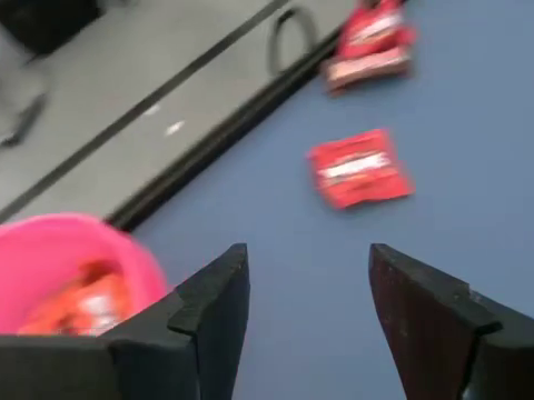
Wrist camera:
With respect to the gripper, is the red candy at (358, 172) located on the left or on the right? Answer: right
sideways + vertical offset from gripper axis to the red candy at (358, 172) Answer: 0.063 m to the right, 0.029 m down
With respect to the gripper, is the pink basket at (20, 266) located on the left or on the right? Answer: left
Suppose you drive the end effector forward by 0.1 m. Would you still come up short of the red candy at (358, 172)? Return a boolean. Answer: true
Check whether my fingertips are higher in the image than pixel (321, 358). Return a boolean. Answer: true
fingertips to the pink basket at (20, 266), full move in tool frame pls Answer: 0.186 m to the left, 0.069 m down, 0.118 m forward
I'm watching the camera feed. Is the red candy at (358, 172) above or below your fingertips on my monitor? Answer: above
